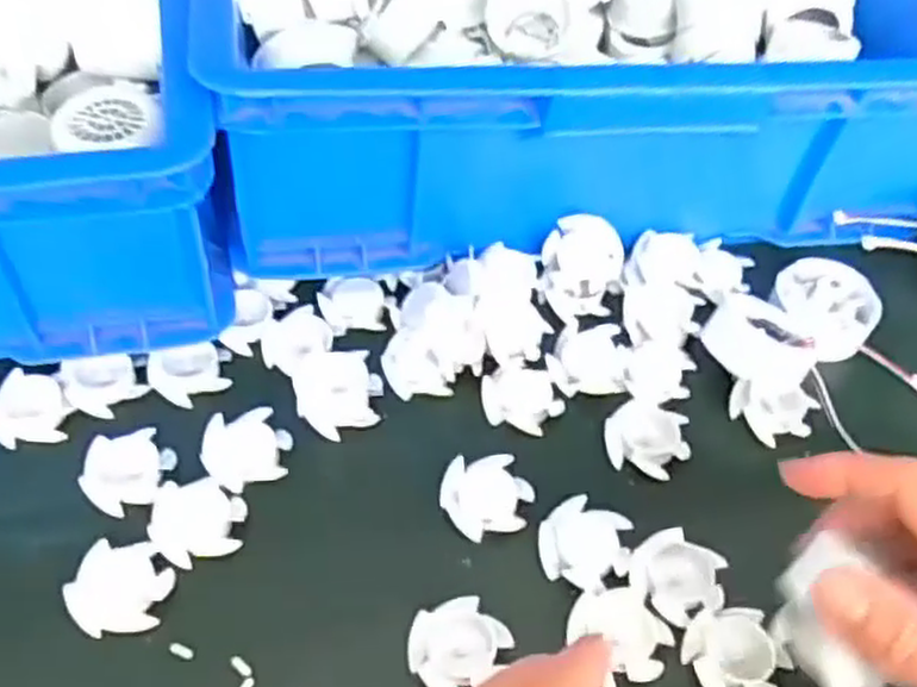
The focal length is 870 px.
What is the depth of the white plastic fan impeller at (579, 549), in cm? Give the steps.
Opposite edges: (584, 494), (584, 591)
Physical span ≈ 4.4 cm
Span in the image = 591 − 494 = 97 px
Depth = focal length × physical span ÷ span in the image = 870 × 4.4 ÷ 97 = 39.5 cm
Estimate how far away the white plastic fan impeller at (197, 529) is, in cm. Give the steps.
Opposite edges: (149, 518), (246, 518)
Physical span ≈ 4.3 cm
Span in the image = 246 − 149 = 97 px
Depth = focal length × physical span ÷ span in the image = 870 × 4.3 ÷ 97 = 38.6 cm
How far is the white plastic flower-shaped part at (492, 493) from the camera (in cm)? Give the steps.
Opposite edges: (439, 498), (534, 498)
Physical span ≈ 4.4 cm
Span in the image = 534 − 439 = 95 px
Depth = focal length × physical span ÷ span in the image = 870 × 4.4 ÷ 95 = 40.3 cm
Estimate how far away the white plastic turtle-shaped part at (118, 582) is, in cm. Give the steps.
Opposite edges: (61, 588), (173, 588)
Physical span ≈ 4.7 cm
Span in the image = 173 − 61 = 112 px
Depth = focal length × physical span ÷ span in the image = 870 × 4.7 ÷ 112 = 36.5 cm
